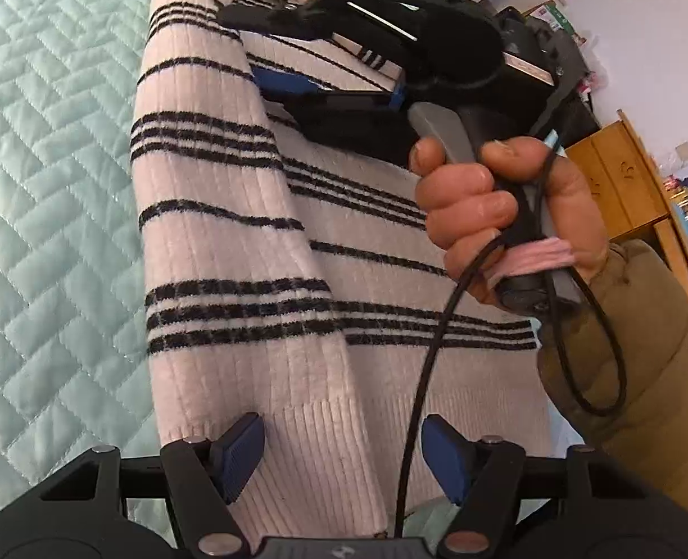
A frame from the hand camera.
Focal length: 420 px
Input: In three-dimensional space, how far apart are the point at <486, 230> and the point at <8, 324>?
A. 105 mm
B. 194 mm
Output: B. 194 mm
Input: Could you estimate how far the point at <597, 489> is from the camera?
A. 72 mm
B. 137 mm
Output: A. 72 mm
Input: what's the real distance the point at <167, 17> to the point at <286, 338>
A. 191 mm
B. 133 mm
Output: A. 191 mm
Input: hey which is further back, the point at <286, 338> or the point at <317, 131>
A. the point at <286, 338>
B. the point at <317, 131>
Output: B. the point at <317, 131>
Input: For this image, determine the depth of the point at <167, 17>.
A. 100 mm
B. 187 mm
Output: B. 187 mm
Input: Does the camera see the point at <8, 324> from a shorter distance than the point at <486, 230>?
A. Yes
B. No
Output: A. Yes
